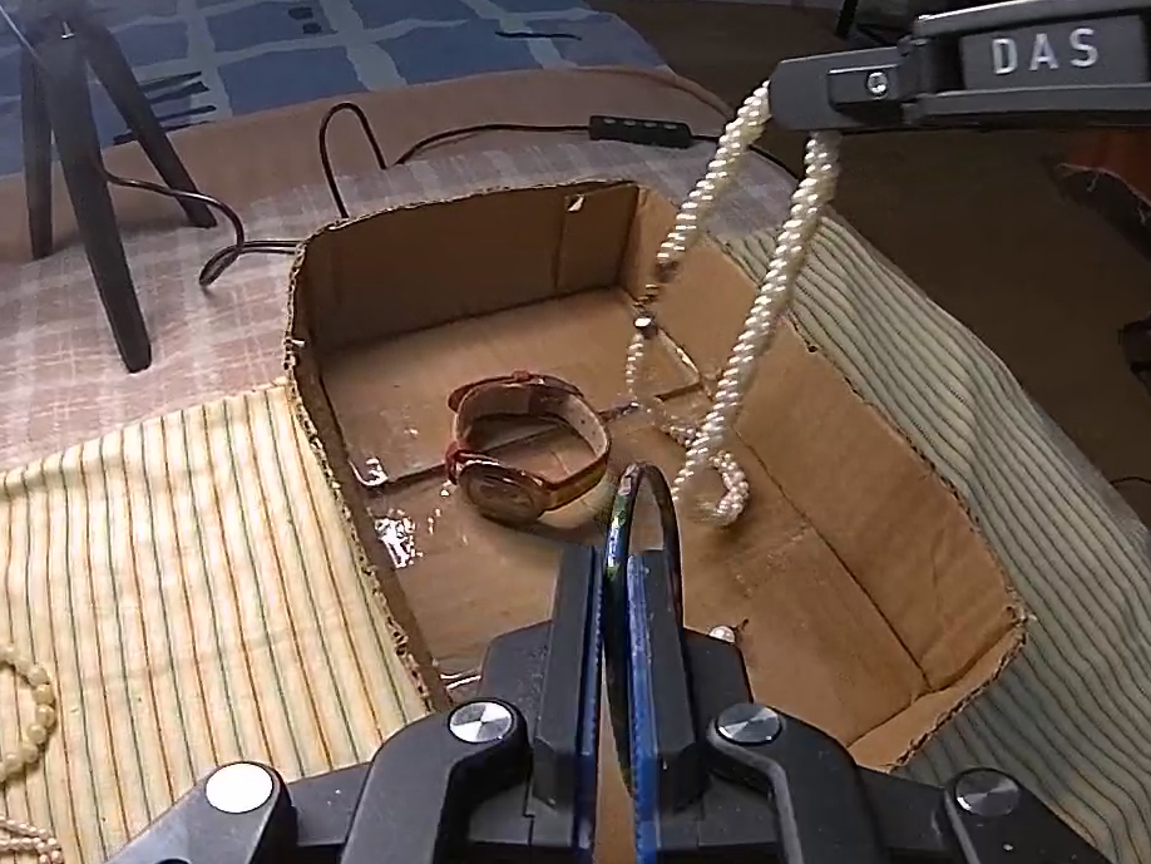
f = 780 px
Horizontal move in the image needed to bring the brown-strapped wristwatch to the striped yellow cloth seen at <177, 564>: left.
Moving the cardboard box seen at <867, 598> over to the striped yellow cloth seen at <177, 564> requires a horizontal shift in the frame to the left.
